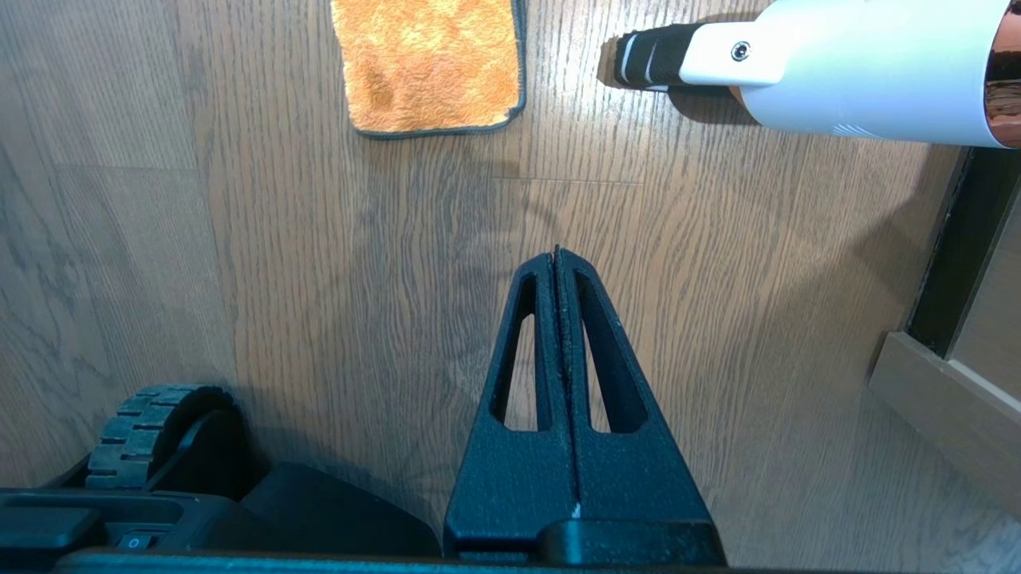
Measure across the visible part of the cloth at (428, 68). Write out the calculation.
True size ≈ 14.2 cm
Edges: (343, 69), (524, 67)
Size in the image = √((524 − 343)² + (69 − 67)²) = 181 px
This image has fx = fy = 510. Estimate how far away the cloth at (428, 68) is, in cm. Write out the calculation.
Depth = focal length × true size ÷ size in the image = 510 × 14.2 ÷ 181 = 40.0 cm
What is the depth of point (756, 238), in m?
0.44
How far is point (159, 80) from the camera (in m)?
0.41
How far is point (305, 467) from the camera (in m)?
0.54
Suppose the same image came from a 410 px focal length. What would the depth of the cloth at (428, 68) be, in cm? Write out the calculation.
Depth = focal length × true size ÷ size in the image = 410 × 14.2 ÷ 181 = 32.2 cm
